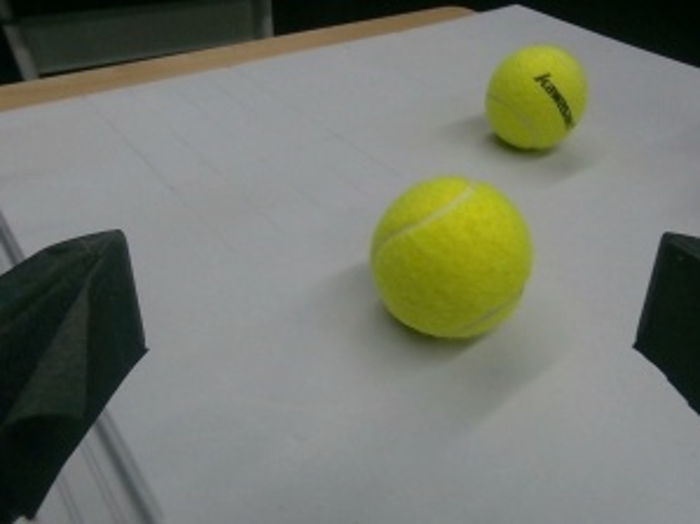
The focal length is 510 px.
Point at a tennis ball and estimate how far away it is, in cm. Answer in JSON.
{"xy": [453, 244], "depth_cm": 18.4}
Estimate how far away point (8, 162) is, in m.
0.301
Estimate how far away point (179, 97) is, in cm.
38.4
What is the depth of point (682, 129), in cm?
41.0
